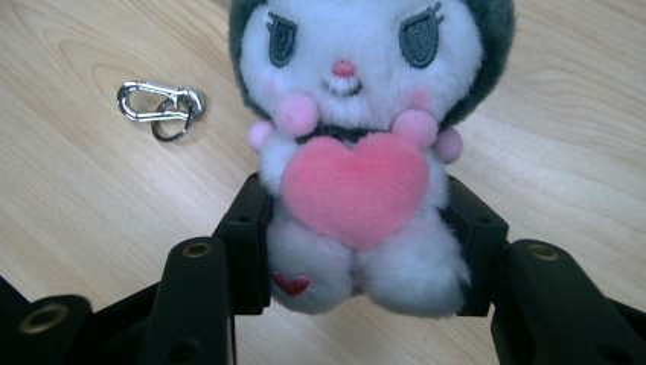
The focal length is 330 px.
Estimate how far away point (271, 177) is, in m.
0.088
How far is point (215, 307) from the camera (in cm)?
5.5
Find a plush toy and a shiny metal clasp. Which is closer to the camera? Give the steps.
Plush toy: at (364, 72), depth ≈ 7.4 cm
Shiny metal clasp: at (182, 105), depth ≈ 19.7 cm
Compare the depths: 7.4 < 19.7
Closer to the camera: plush toy
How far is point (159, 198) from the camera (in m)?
0.198
